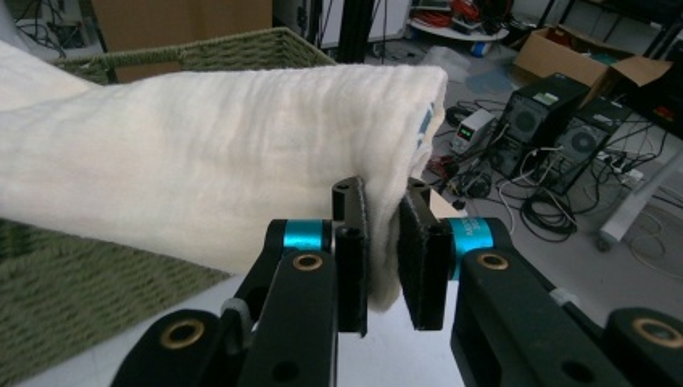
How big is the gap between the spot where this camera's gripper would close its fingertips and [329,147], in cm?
2.8

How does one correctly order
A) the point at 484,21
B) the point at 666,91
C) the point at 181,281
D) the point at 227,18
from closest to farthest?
the point at 181,281 → the point at 227,18 → the point at 666,91 → the point at 484,21

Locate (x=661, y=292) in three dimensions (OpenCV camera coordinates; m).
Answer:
(1.124, 0.351, 1.223)

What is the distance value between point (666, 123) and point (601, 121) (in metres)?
1.159

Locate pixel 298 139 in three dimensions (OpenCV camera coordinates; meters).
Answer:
(-0.016, -0.020, 0.129)

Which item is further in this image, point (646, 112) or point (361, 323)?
point (646, 112)

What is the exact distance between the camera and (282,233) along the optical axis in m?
0.082

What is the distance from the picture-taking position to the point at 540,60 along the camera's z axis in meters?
2.168

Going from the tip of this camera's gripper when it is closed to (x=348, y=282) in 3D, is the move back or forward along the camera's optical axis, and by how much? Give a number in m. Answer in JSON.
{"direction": "back", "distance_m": 0.035}

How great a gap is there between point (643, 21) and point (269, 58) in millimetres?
2681

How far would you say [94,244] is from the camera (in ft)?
0.709

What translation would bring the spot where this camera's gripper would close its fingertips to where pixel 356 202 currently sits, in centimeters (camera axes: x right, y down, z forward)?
(-0.5, -0.4, -2.2)

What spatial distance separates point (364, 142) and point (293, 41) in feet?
1.351

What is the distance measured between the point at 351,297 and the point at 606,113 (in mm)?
1723

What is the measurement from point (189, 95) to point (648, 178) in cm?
214.0

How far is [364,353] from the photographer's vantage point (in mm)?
299

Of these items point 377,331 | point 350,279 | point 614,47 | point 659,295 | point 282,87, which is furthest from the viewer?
point 614,47

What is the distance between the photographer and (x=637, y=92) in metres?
2.116

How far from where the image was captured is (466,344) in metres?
0.068

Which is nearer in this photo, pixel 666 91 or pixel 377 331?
pixel 377 331

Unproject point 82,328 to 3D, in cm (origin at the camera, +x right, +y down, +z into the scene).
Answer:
(-19.0, 10.0, 25.6)

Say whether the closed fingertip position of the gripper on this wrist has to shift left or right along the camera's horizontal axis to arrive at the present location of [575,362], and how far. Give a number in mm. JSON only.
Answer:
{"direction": "right", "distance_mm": 21}

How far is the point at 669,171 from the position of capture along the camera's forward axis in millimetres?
1337

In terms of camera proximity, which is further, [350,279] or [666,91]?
[666,91]

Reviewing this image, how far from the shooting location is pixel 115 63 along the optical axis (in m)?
0.380

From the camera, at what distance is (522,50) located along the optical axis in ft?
7.328

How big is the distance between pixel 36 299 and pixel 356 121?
0.781 feet
